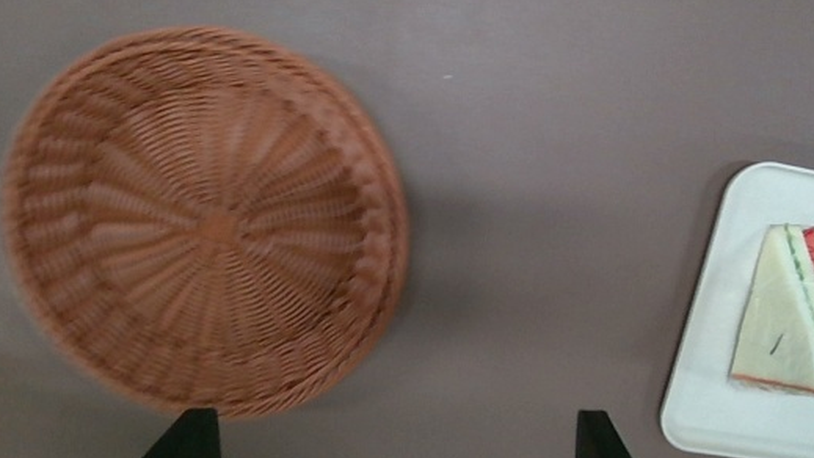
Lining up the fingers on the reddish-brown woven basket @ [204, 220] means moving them 178 mm left and 3 mm up.
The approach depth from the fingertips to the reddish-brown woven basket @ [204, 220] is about 322 mm.
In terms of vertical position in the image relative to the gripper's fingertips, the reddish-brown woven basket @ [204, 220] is further up.
